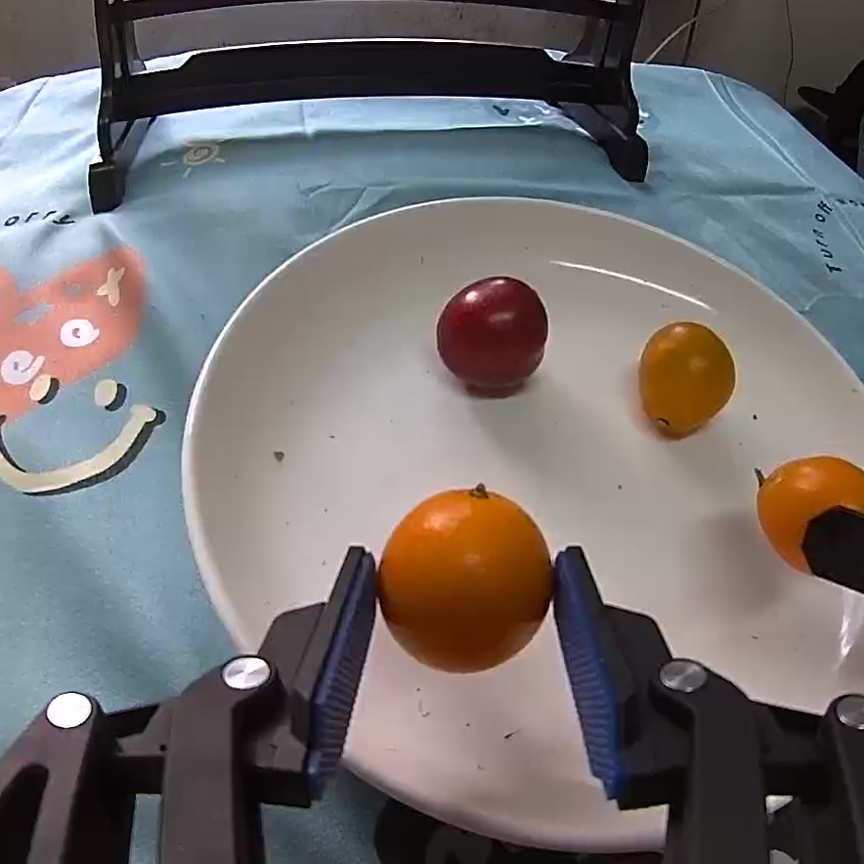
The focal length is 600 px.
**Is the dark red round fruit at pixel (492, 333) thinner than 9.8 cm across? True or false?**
True.

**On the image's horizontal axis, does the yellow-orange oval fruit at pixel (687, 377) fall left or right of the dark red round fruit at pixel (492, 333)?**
right

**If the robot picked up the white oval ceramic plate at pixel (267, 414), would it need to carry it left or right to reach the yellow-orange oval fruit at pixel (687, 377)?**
right

